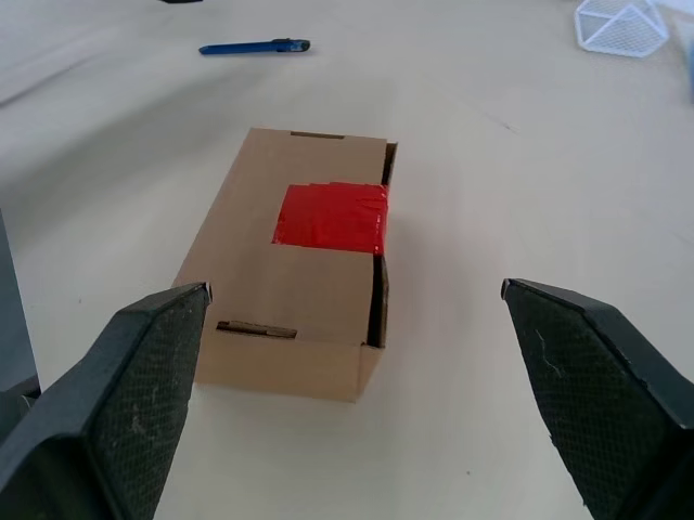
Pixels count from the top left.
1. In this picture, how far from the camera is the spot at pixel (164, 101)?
Depth: 374 mm.
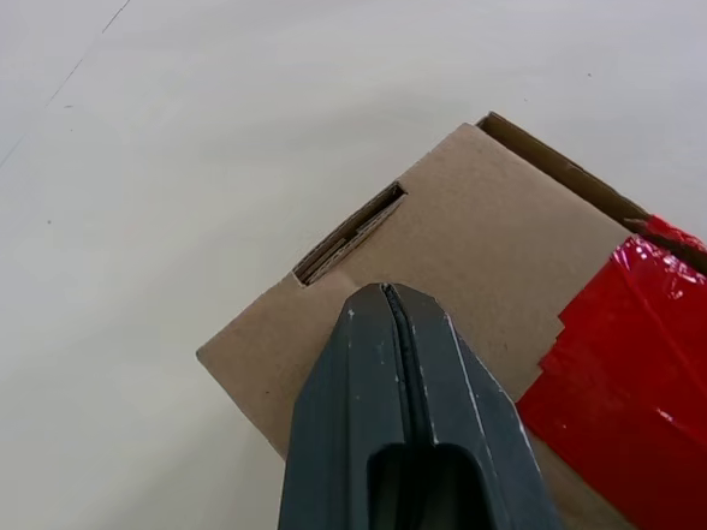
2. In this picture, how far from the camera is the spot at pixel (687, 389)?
Depth: 87 mm.
